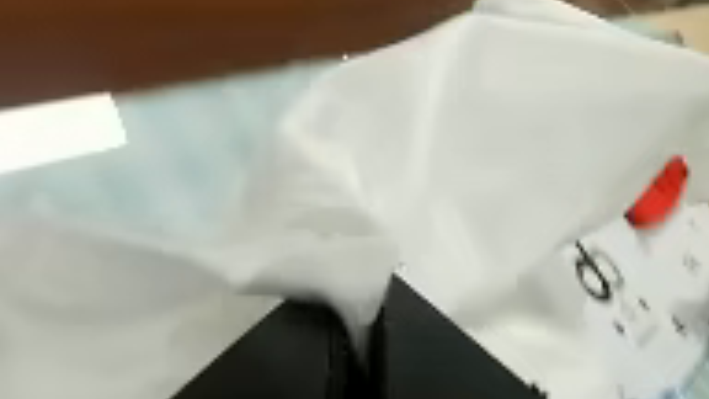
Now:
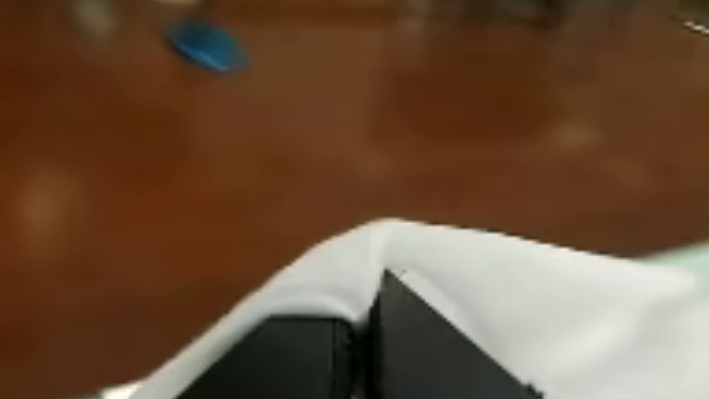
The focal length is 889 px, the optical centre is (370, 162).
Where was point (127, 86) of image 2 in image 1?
out of view
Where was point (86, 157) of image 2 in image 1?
out of view
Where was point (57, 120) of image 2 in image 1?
out of view
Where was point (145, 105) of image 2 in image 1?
out of view
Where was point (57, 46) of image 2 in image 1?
out of view
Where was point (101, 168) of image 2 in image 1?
out of view
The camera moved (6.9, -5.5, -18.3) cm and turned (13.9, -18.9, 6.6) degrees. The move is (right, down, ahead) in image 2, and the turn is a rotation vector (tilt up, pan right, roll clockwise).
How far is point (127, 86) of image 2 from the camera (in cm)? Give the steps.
Same point in image 1: out of view, so can't triangulate
Depth by eye ≈ 156.0 cm
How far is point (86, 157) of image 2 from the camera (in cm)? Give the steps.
Same point in image 1: out of view, so can't triangulate
Depth by eye ≈ 137.0 cm
